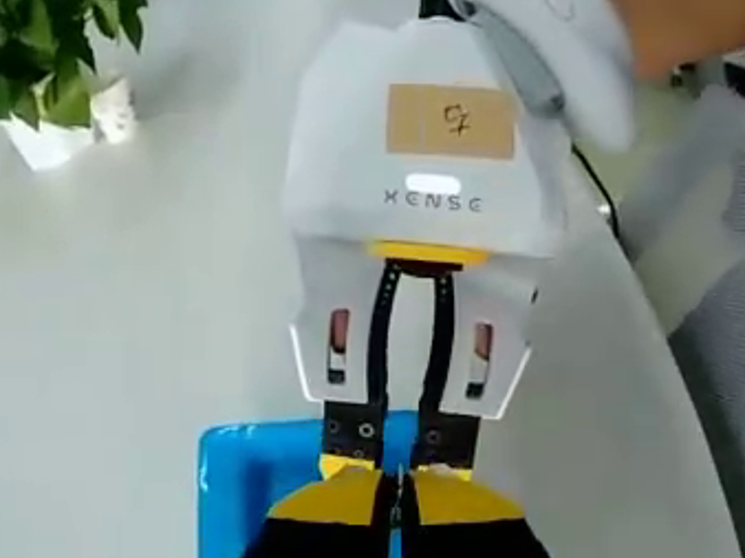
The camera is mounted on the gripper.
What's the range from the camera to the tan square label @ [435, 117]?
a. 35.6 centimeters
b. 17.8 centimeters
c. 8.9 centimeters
c
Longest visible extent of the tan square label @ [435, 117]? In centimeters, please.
2.5 centimeters
